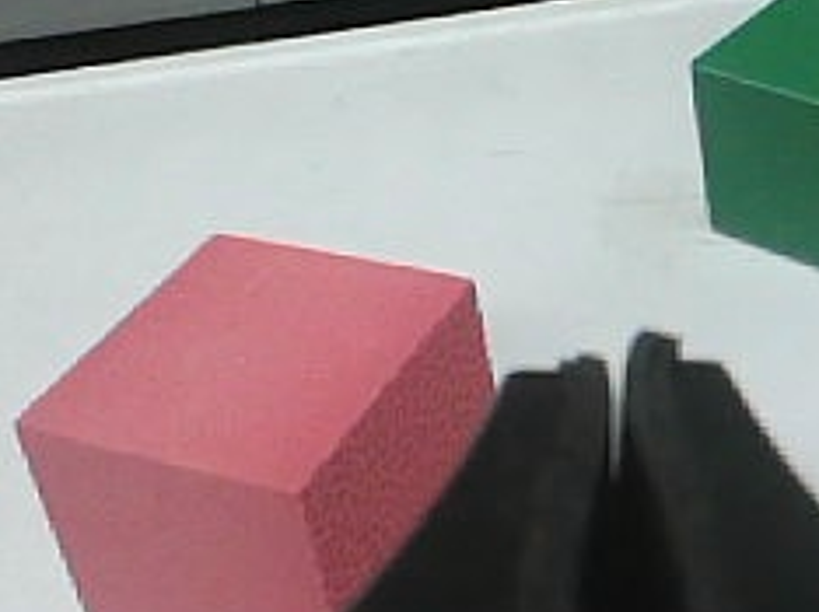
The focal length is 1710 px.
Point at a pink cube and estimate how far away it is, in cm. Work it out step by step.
Location: (271, 421)
Endpoints: (84, 606), (442, 272)
Span in pixels = sqrt((442 - 84)^2 + (606 - 272)^2) = 490 px
Physical span: about 9.1 cm
Depth = focal length * physical span / span in pixels = 1710 * 9.1 / 490 = 31.8 cm
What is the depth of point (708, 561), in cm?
9.1
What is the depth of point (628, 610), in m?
0.110
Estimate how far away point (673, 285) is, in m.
0.413
